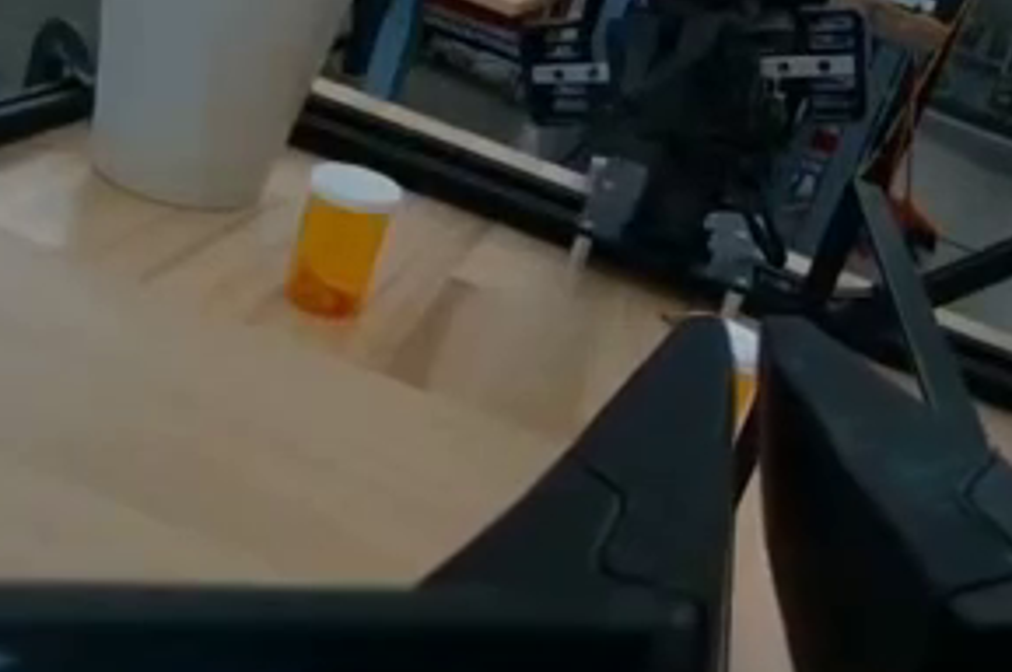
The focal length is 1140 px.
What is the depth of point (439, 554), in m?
0.34
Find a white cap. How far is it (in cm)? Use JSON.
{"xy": [362, 190], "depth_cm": 55.6}
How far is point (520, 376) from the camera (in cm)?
57.2
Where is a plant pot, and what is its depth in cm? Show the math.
Location: (215, 29)
Edges: (102, 33), (306, 96)
Size in the image = √((306 - 102)² + (96 - 33)²) = 214 px
Real size ≈ 10.9 cm
Depth = focal length · real size / size in the image = 1140 · 10.9 / 214 = 58.1 cm
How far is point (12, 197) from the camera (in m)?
0.55
